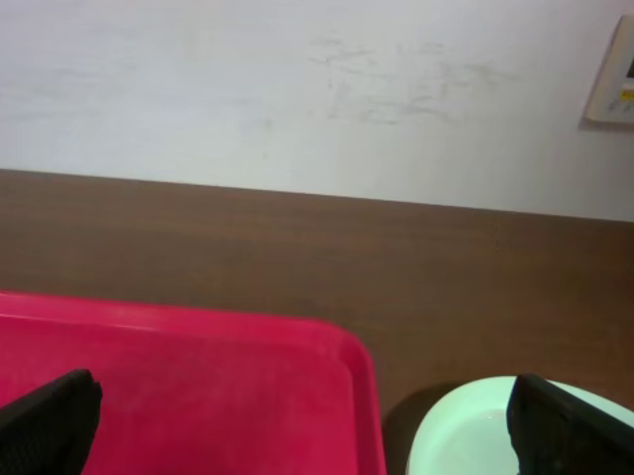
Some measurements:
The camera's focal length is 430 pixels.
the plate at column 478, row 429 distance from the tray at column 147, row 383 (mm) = 227
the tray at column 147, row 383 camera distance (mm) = 300
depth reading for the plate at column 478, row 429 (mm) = 281
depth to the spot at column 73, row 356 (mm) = 315
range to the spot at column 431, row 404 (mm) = 314
